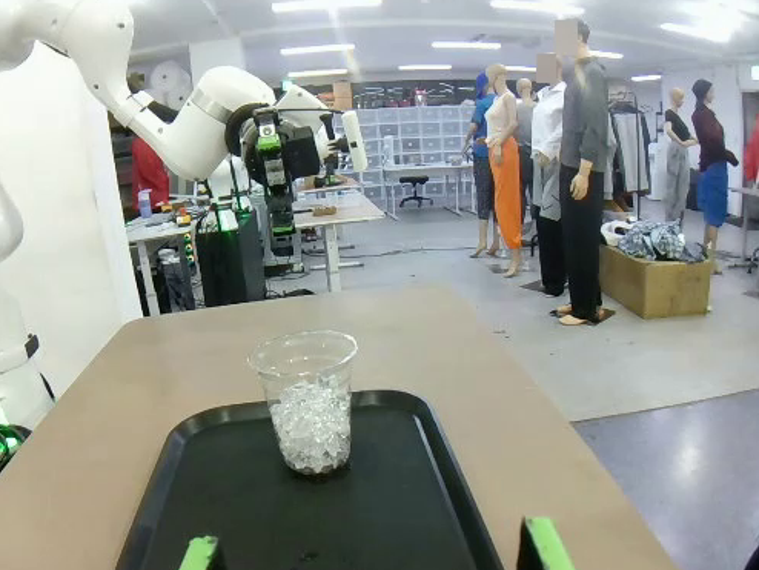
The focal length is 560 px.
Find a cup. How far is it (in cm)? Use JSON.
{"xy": [314, 394], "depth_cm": 42.5}
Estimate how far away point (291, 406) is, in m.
0.430
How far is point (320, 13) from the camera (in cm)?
502.3
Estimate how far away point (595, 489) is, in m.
0.384
